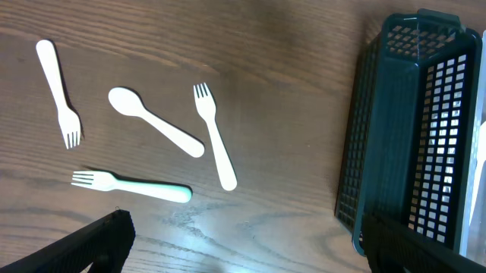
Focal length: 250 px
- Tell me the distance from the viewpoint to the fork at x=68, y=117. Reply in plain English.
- The fork at x=68, y=117 appears at a camera distance of 34.5 centimetres.
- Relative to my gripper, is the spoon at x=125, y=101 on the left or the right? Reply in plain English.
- To reach the spoon, the hand has to go left.
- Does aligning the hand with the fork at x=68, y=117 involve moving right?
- no
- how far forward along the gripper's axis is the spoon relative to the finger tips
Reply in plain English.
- The forward offset of the spoon from the gripper's fingertips along the tool axis is 26.7 centimetres.
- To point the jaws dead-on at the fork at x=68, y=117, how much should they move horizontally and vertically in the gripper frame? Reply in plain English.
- To line the gripper up with the fork at x=68, y=117 in its own frame, it should move 24.8 centimetres to the left and 5.6 centimetres down.
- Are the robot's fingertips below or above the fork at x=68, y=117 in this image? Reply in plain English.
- In the image, the robot's fingertips are below the fork at x=68, y=117.
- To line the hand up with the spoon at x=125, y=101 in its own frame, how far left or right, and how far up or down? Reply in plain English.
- The alignment correction needed for the spoon at x=125, y=101 in the gripper's own frame is 17.1 centimetres to the left and 3.7 centimetres down.
